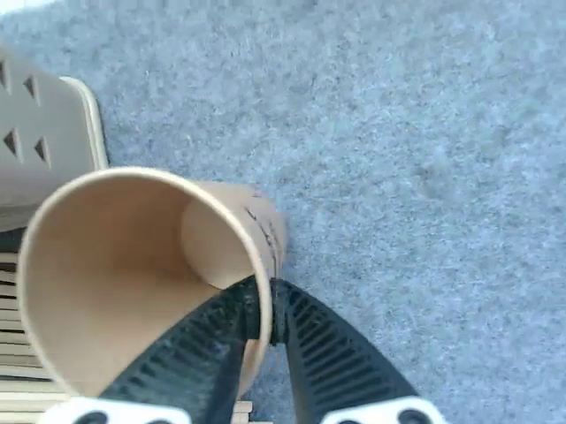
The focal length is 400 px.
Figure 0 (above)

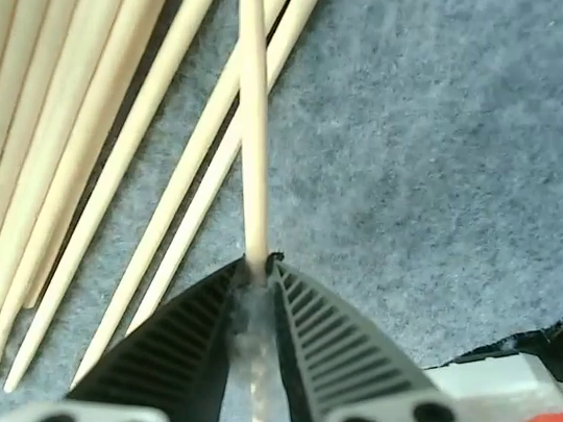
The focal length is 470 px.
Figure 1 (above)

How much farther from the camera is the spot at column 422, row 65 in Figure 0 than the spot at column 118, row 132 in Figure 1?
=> 2.6 inches.
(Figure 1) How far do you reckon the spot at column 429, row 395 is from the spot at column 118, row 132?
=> 4.1 inches.
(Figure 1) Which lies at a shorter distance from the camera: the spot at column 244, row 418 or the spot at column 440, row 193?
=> The spot at column 440, row 193.
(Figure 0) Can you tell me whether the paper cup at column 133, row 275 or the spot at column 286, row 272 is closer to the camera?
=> The paper cup at column 133, row 275.
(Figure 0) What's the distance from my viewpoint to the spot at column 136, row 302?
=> 6.1 inches.
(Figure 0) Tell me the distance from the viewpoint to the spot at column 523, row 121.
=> 7.7 inches.
